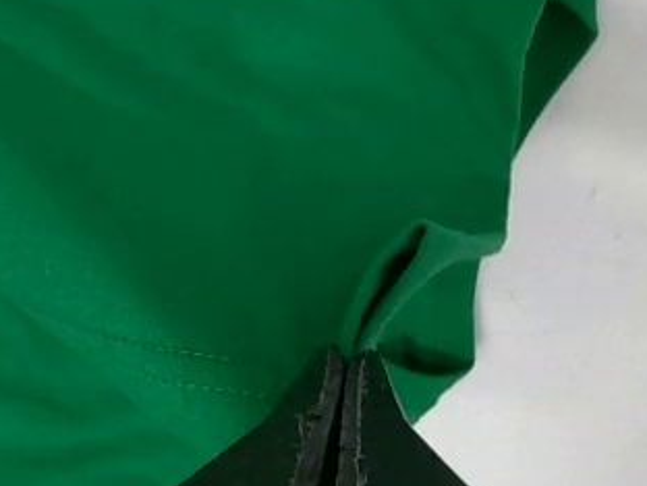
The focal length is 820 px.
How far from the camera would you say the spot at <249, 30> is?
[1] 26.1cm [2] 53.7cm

1

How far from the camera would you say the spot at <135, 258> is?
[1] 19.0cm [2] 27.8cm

2

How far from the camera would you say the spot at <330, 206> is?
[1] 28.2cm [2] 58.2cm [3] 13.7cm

1

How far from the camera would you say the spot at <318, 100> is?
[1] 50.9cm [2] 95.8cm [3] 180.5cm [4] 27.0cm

4

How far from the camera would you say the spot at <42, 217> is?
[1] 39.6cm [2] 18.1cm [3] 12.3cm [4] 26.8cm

4

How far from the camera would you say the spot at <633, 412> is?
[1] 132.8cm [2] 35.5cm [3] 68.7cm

2

